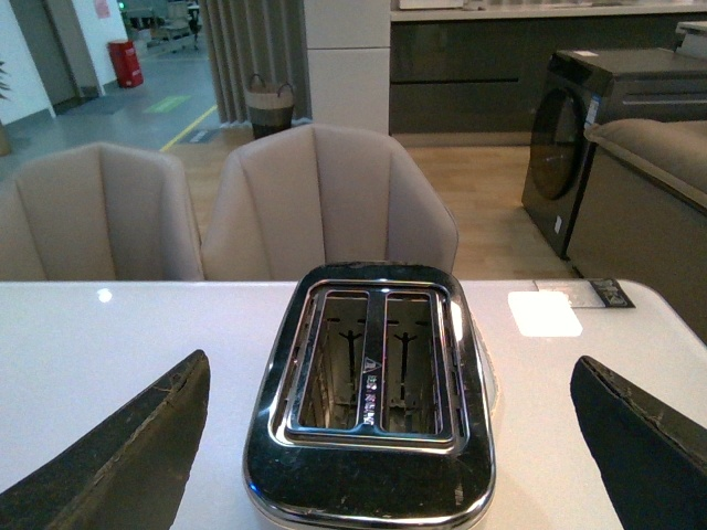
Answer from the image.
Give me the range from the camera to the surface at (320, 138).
886 mm

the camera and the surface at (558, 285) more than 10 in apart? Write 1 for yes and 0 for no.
1

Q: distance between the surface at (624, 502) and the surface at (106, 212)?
965 mm

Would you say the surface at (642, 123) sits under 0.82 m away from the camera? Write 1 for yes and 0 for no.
0

